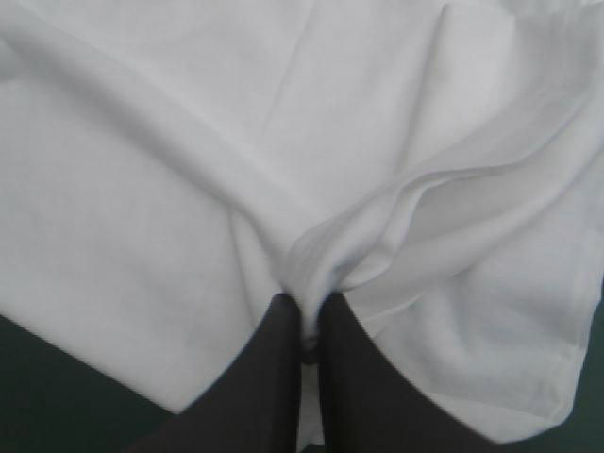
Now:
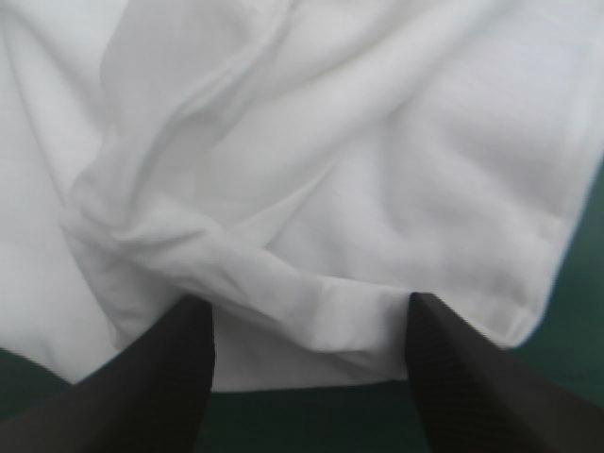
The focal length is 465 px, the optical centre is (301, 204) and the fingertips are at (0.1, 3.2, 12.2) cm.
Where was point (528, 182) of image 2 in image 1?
[551, 323]
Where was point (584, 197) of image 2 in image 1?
[588, 333]
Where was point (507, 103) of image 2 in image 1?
[531, 274]
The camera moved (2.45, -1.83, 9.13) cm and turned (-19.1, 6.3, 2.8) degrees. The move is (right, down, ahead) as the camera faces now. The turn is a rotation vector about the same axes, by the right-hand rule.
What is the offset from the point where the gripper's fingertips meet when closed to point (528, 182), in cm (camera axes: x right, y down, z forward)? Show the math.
Same point in image 1: (551, 323)
Lens distortion: small
Corrected for the turn = (551, 323) rotated by (19.1, -6.3, -2.8) degrees = (485, 153)
Shift in x = 485 − 528 = -43 px
Pixels from centre = 485 − 301 = 184 px
Depth = (focal length × move right − pixels from centre × move ahead) / shift = (465 × 2.45 − 184 × 9.13) / (-43) = (1139.25 − 1679.92) / (-43) = -540.67 / (-43) = 12.6 cm
Right of the camera = (x − centre x) × depth / focal length = (528 − 301) × 12.6 / 465 = 6.2 cm
Down from the camera = (y − centre y) × depth / focal length = (182 − 204) × 12.6 / 465 = -0.6 cm
From the fingertips = (right, down, depth) − fingertips = (6.2, -0.6, 12.6) − (0.1, 3.2, 12.2) = (6.1, -3.8, 0.4) cm
Between the fingers? no
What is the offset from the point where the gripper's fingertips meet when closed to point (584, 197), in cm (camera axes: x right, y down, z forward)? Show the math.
Same point in image 1: (588, 333)
Lens distortion: small
Corrected for the turn = (588, 333) rotated by (19.1, -6.3, -2.8) degrees = (516, 160)
Shift in x = 516 − 584 = -68 px
Pixels from centre = 516 − 301 = 215 px
Depth = (focal length × move right − pixels from centre × move ahead) / shift = (465 × 2.45 − 215 × 9.13) / (-68) = (1139.25 − 1962.95) / (-68) = -823.7 / (-68) = 12.1 cm
Right of the camera = (x − centre x) × depth / focal length = (584 − 301) × 12.1 / 465 = 7.4 cm
Down from the camera = (y − centre y) × depth / focal length = (197 − 204) × 12.1 / 465 = -0.2 cm
From the fingertips = (right, down, depth) − fingertips = (7.4, -0.2, 12.1) − (0.1, 3.2, 12.2) = (7.3, -3.4, -0.1) cm
Between the fingers? no
